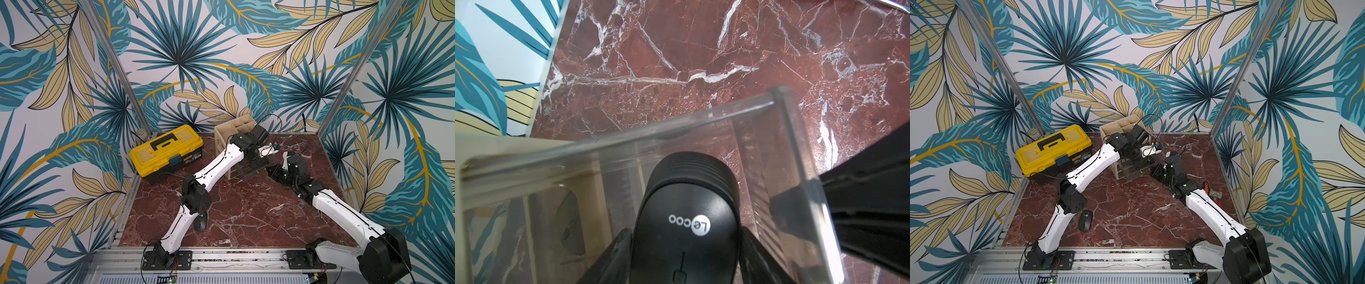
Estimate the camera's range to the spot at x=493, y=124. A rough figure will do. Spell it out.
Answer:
thirty-one centimetres
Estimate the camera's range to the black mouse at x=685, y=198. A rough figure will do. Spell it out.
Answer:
eight centimetres
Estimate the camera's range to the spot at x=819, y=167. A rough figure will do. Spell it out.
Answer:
twenty-four centimetres
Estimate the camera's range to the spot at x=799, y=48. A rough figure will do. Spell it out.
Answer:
twenty-five centimetres
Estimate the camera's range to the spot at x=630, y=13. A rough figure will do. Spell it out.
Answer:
thirty-one centimetres
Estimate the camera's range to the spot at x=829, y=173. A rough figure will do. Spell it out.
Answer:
seven centimetres
